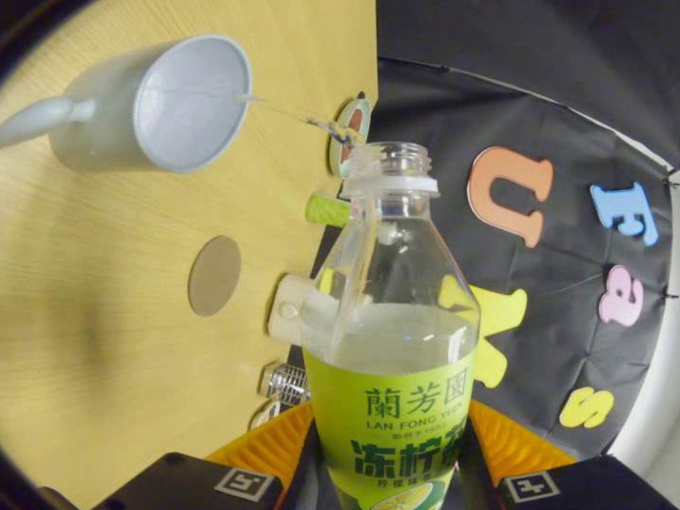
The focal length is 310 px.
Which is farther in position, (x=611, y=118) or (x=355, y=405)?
(x=611, y=118)

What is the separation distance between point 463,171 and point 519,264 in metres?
0.349

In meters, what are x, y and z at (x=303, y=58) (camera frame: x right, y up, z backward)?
(-0.084, 0.390, -0.420)

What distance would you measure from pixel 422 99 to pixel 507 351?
92.6 cm

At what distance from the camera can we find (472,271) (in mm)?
784

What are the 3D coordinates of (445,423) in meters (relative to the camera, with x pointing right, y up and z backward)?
(0.034, -0.066, -0.085)

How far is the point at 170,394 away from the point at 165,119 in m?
0.373

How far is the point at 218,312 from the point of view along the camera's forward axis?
0.444 metres

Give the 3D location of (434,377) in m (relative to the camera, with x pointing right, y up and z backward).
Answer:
(0.027, -0.041, -0.080)

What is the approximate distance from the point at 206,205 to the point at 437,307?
34.8 centimetres

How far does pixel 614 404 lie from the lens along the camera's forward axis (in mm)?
650

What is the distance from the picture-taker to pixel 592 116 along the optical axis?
73.9 cm

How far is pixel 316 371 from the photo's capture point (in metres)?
0.095

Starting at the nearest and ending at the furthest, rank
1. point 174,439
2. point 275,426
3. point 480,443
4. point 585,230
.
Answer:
1. point 480,443
2. point 275,426
3. point 174,439
4. point 585,230

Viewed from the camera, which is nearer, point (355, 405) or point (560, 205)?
point (355, 405)

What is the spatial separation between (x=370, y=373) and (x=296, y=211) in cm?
61.7

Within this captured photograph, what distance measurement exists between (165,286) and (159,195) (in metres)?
0.117

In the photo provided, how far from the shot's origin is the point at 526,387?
0.722 metres

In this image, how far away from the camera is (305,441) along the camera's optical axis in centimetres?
9.7

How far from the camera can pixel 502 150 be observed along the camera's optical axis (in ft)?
2.596

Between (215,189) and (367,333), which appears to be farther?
(215,189)

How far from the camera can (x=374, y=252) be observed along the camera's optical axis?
3.74 inches

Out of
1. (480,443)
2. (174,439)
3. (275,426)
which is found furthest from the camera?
(174,439)
